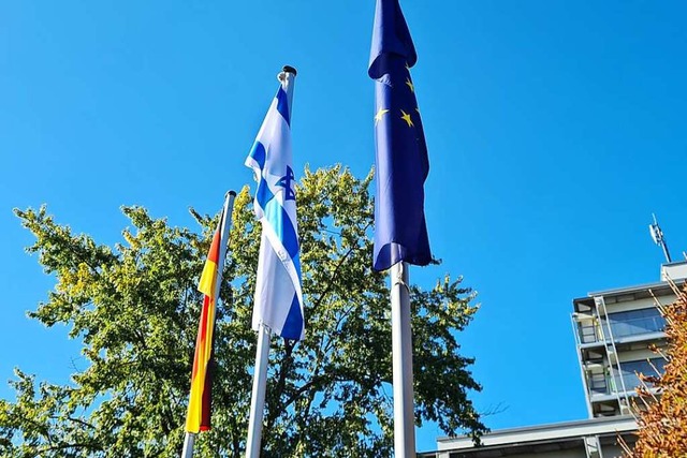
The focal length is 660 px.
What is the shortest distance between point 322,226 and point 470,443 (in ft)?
56.0

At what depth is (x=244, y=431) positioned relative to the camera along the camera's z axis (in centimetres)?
1823

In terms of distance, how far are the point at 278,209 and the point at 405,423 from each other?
15.1 ft

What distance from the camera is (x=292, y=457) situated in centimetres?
1717

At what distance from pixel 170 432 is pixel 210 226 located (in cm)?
753

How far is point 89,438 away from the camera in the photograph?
18.1 metres

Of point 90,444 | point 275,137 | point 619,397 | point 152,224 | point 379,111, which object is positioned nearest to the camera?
point 379,111

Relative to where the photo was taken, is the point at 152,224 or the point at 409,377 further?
the point at 152,224

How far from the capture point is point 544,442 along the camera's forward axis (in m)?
32.8

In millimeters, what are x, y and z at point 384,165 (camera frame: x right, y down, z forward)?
(461, -707, 7352)

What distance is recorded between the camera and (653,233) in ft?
197

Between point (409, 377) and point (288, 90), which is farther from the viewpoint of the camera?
point (288, 90)

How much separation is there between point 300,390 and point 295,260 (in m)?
11.6

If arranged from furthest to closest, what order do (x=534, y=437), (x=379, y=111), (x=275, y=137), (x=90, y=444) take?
(x=534, y=437) > (x=90, y=444) > (x=275, y=137) > (x=379, y=111)

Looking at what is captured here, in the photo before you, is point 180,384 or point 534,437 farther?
point 534,437

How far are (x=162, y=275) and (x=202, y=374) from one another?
954 cm

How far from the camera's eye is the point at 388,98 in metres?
7.89

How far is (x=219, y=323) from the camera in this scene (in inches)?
768

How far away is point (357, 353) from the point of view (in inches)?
798

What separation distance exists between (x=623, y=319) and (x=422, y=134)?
157ft

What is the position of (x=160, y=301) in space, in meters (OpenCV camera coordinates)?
(-5.36, 2.14, 19.28)

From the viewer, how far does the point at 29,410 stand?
17859 millimetres

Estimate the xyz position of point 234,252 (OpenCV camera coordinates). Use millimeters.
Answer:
(-3465, 751, 20938)
